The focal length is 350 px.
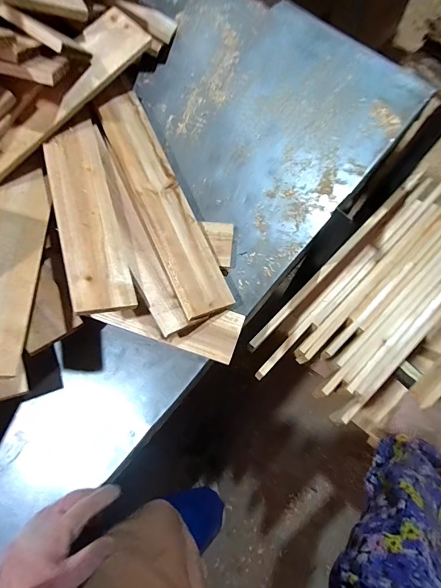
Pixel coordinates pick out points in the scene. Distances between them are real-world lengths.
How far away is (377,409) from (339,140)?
682mm

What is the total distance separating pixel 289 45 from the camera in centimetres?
70.2

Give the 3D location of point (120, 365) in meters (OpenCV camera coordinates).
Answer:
(-0.154, 0.112, 0.557)

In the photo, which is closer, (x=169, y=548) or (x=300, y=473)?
(x=169, y=548)

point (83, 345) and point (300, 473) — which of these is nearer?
point (83, 345)

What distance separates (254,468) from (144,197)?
0.959 metres

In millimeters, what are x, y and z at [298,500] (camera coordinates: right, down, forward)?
(250, 657, 1097)

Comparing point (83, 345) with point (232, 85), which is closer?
point (83, 345)

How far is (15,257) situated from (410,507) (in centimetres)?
58.1

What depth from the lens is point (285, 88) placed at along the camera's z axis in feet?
2.234

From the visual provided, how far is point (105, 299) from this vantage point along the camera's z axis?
0.485 meters

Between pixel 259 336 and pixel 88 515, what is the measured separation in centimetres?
35.8

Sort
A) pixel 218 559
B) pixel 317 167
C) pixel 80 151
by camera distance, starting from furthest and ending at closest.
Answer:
1. pixel 218 559
2. pixel 317 167
3. pixel 80 151

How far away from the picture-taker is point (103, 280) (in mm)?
491

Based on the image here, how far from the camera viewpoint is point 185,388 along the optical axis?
0.544m

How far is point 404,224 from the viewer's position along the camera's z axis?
30.24 inches

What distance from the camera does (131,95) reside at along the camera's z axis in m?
0.632

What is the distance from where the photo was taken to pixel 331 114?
0.665m

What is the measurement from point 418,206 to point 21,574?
0.910 m

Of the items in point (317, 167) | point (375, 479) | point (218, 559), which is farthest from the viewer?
point (218, 559)

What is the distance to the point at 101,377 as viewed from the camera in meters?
0.554

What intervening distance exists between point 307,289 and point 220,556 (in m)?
0.913

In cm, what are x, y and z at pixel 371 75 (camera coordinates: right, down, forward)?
(29.5, -42.3, 67.5)
